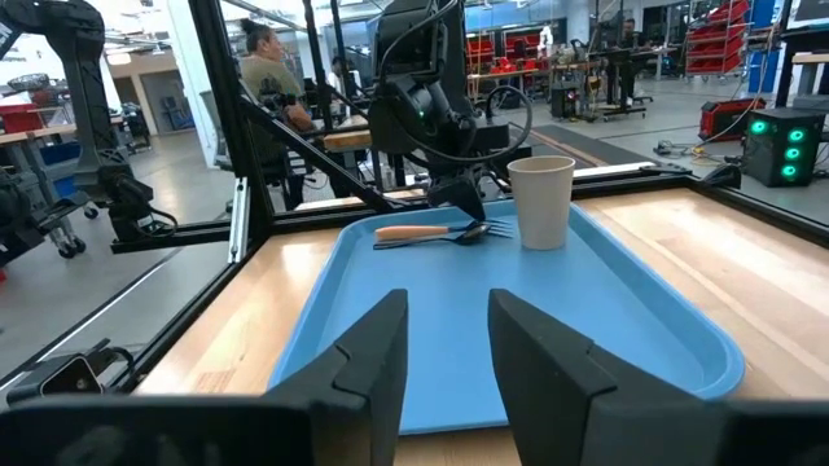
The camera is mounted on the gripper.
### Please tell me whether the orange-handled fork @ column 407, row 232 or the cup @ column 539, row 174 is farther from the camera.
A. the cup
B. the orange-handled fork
B

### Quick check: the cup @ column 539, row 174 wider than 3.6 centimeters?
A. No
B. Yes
B

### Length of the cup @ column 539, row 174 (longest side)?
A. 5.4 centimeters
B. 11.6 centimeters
B

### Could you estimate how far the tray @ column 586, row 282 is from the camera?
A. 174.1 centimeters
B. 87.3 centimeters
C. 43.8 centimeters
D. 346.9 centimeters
C

